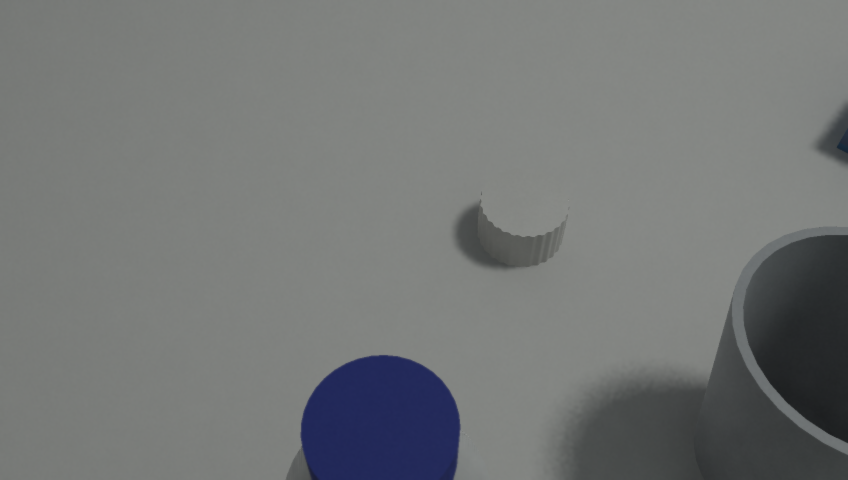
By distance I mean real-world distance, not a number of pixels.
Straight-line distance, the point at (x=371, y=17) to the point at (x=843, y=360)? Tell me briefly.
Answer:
~0.271 m
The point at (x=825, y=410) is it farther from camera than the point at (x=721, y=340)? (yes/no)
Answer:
yes
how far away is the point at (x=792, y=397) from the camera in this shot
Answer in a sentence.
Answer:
It's roughly 0.294 m from the lens.
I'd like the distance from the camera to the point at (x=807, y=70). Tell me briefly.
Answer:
0.401 m or so.
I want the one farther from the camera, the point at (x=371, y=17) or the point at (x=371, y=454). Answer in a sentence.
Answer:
I'd go with the point at (x=371, y=17).
